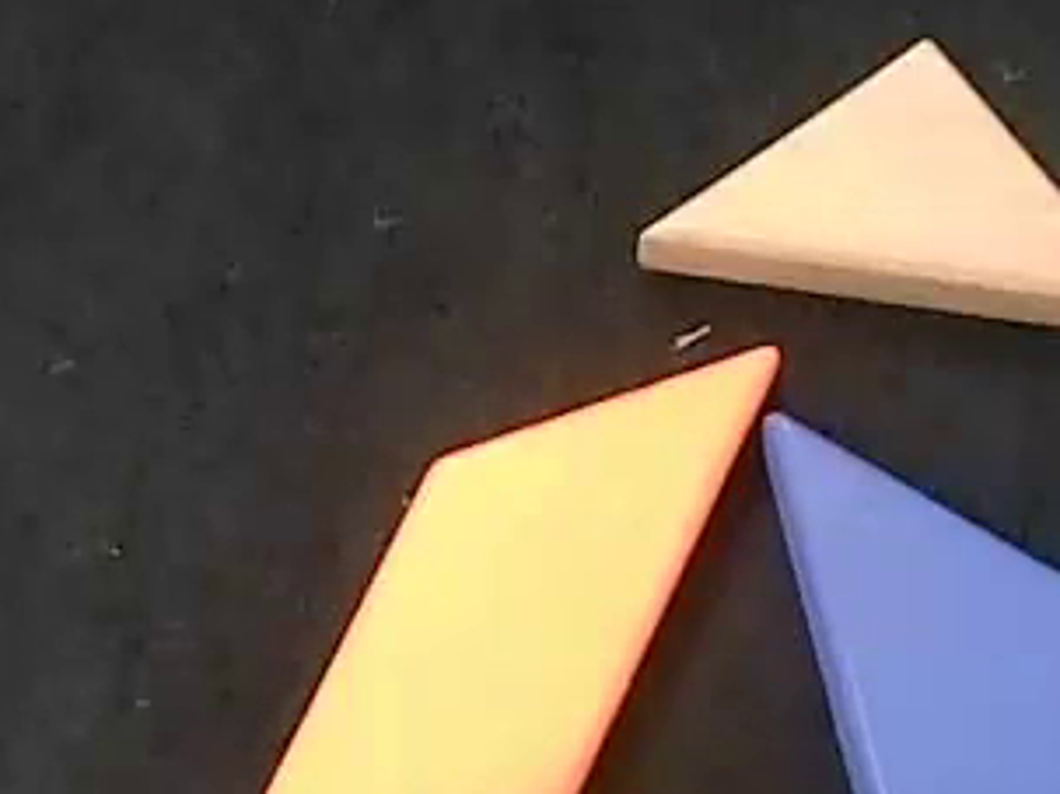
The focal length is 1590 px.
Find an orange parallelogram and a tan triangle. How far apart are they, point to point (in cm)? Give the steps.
Orange parallelogram: at (484, 662), depth ≈ 14.2 cm
Tan triangle: at (904, 197), depth ≈ 15.0 cm
Gap across the image ≈ 5.9 cm
Depth gap = 15.0 − 14.2 = 0.8 cm
Distance = √(gap across the image² + depth gap²) = √(5.9² + 0.8²) = 6.0 cm
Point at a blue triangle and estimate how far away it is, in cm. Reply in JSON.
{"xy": [1019, 725], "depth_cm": 13.9}
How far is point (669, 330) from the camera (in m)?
0.16
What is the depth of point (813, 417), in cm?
15.5
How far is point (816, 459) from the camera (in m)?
0.14
